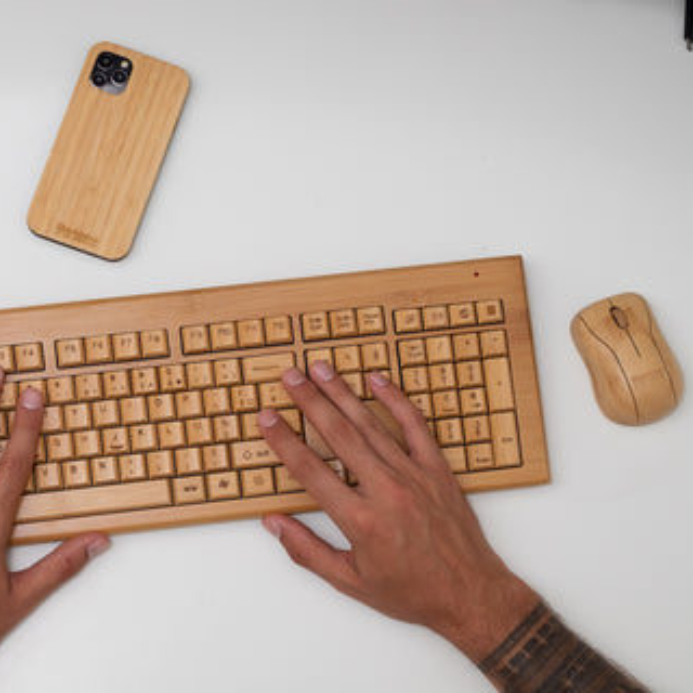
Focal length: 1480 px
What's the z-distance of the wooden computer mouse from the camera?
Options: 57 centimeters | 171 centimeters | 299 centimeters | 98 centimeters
98 centimeters

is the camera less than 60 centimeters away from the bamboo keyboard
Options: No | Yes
No

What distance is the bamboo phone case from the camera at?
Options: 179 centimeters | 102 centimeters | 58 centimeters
102 centimeters

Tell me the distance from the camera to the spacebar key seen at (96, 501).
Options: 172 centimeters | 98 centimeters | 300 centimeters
98 centimeters

